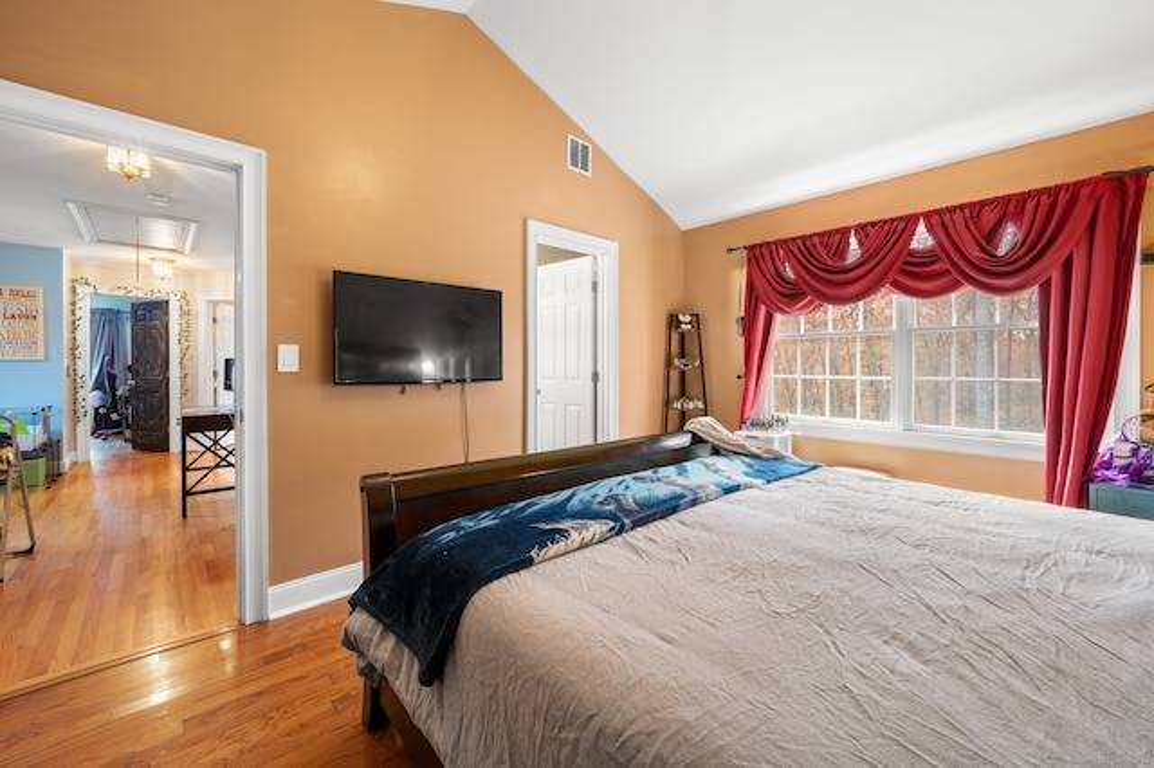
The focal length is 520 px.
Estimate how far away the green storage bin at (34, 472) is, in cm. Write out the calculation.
Opposite edges: (34, 458), (34, 488)
Actual size ~ 26.8 cm
Apparent size = 488 - 458 = 30 px
Depth = focal length * actual size / apparent size = 520 * 26.8 / 30 = 464.5 cm
